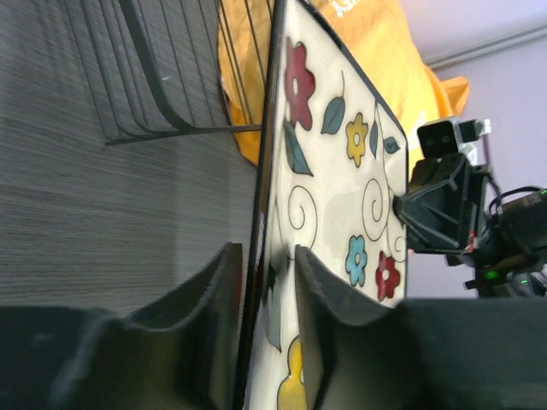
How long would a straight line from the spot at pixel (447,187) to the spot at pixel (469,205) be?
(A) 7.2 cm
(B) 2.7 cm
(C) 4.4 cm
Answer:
(B) 2.7 cm
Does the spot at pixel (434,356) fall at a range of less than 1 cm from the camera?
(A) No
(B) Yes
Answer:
(A) No
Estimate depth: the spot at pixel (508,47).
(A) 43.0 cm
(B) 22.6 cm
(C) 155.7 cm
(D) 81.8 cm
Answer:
(D) 81.8 cm
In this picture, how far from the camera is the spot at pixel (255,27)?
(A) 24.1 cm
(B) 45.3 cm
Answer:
(B) 45.3 cm
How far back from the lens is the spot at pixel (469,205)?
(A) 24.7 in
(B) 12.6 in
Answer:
(B) 12.6 in
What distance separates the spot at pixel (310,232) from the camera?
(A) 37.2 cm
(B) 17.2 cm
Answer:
(B) 17.2 cm
